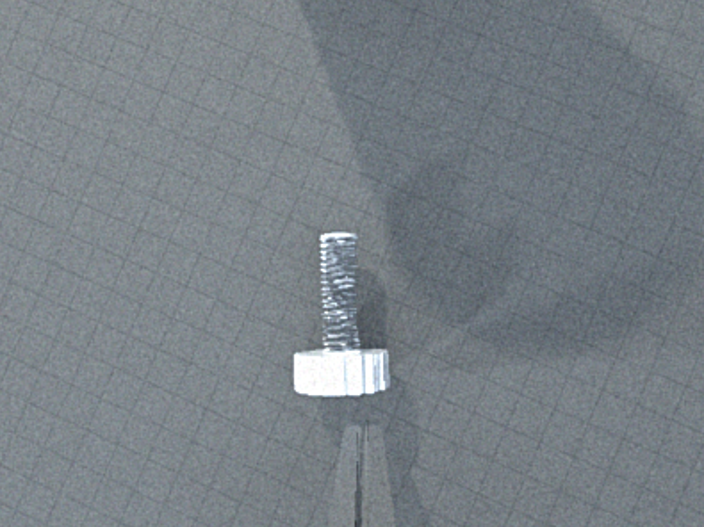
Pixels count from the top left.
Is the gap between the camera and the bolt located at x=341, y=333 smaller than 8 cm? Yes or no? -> no
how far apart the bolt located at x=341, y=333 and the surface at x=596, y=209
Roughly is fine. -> About 8 cm.
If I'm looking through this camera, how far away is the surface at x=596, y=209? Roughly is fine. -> That's 14 cm.
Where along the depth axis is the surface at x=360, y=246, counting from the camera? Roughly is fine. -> Its depth is about 15 cm.
